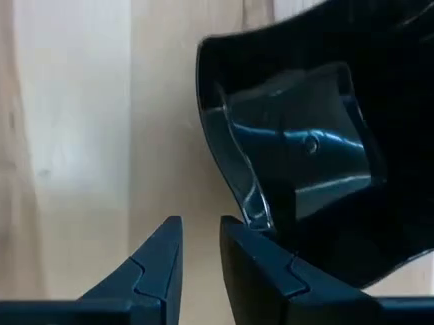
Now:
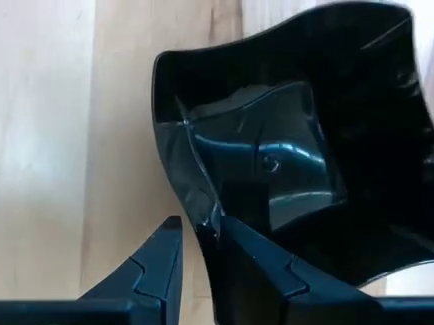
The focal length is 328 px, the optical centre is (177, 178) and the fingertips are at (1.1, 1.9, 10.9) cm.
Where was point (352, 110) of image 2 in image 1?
[392, 87]
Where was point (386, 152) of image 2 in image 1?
[430, 127]
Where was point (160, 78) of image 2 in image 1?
[203, 63]
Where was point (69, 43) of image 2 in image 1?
[109, 40]
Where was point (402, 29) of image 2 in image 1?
out of view
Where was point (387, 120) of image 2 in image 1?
[431, 94]
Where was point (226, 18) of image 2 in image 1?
[258, 5]
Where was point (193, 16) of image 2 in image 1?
[225, 5]
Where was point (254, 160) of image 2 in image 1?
[285, 148]
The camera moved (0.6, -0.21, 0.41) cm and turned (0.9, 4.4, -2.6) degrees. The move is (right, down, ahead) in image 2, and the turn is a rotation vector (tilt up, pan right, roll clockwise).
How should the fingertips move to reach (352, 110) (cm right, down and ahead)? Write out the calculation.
In image 1: (392, 87)
Lens distortion: small, but the parallax is too slight for a reliable depth
Depth by eye ≈ 11.0 cm
Right of the camera = (x - centre x) × depth / focal length = (352 - 177) × 11.0 / 328 = 5.9 cm
Down from the camera = (y - centre y) × depth / focal length = (110 - 178) × 11.0 / 328 = -2.3 cm
Offset = (right, down, depth) - fingertips = (5.9, -2.3, 11.0) - (1.1, 1.9, 10.9) = (4.8, -4.2, 0.1) cm
Between the fingers? no
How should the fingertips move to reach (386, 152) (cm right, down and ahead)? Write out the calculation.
In image 1: (430, 127)
Lens distortion: small
Without the rotation = (430, 127) rotated by (-0.9, -4.4, 2.6) degrees = (393, 145)
Shift in x = 393 - 386 = 7 px, too small to triangulate
Depth by eye ≈ 10.7 cm
Right of the camera = (x - centre x) × depth / focal length = (386 - 177) × 10.7 / 328 = 6.8 cm
Down from the camera = (y - centre y) × depth / focal length = (152 - 178) × 10.7 / 328 = -0.8 cm
Offset = (right, down, depth) - fingertips = (6.8, -0.8, 10.7) - (1.1, 1.9, 10.9) = (5.7, -2.7, -0.2) cm
Between the fingers? no
